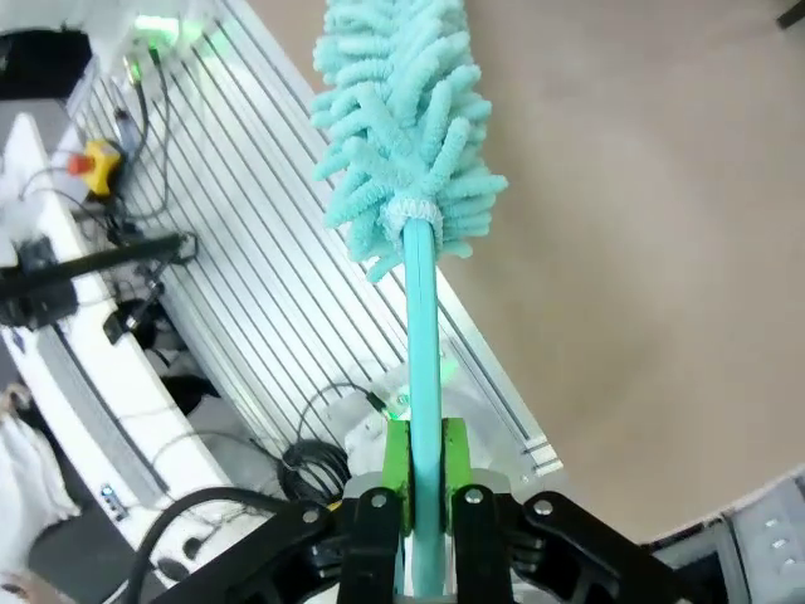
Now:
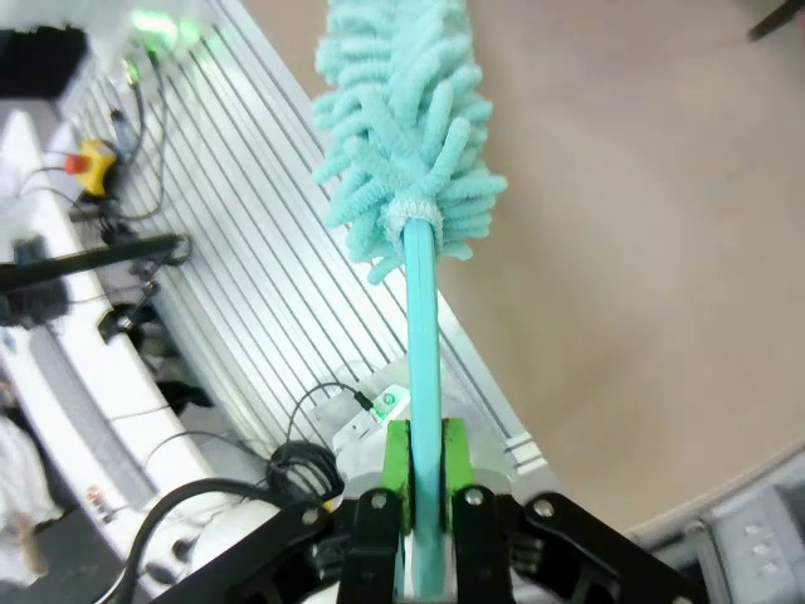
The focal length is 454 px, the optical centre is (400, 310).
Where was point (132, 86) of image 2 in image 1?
[134, 84]
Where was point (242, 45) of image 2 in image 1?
[245, 40]
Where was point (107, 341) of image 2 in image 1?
[113, 341]
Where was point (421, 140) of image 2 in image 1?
[421, 139]
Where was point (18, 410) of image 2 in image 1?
[32, 413]
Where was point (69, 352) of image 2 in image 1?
[78, 353]
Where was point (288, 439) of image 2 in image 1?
[299, 438]
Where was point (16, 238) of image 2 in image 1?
[21, 240]
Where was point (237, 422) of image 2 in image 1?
[247, 419]
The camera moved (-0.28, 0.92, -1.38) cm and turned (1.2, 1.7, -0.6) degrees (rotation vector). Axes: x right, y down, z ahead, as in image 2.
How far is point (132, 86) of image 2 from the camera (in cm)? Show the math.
Match in image 1: (134, 84)
Lens distortion: too large to triangulate
Depth by eye ≈ 57.4 cm
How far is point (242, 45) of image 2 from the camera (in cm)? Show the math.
Match in image 1: (245, 40)
Lens distortion: too large to triangulate
Depth by eye ≈ 56.1 cm
